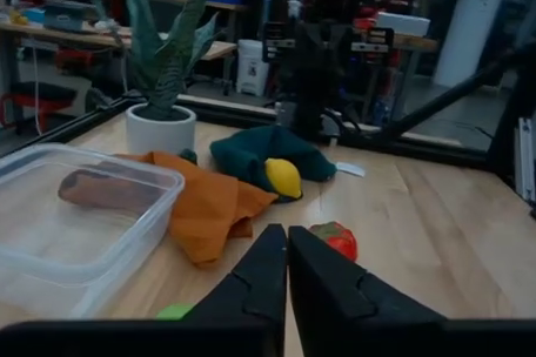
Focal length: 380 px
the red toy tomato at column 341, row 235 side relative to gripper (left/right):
right
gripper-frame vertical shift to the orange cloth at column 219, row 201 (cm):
down 9.1
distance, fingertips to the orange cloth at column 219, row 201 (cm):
26.7
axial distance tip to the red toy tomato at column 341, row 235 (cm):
21.6
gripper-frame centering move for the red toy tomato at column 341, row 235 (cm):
right 7.2 / down 11.2
